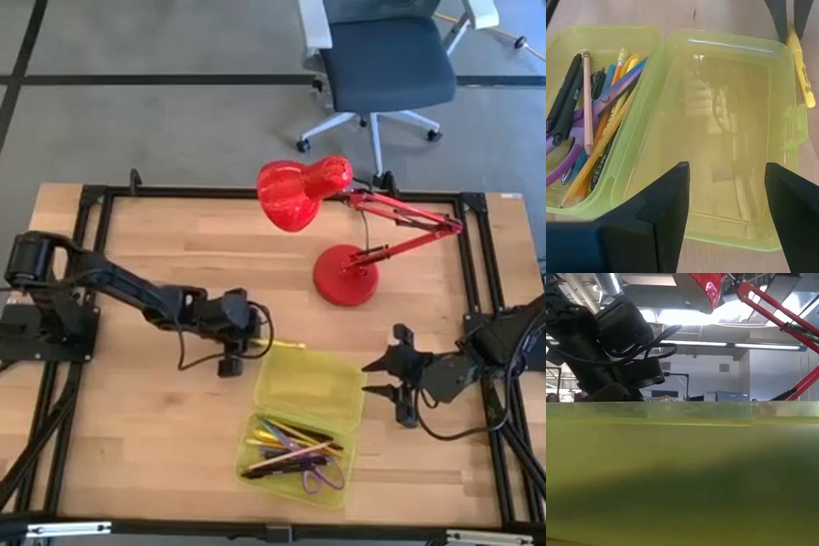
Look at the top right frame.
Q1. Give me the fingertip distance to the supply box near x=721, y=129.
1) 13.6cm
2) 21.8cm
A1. 1) 13.6cm

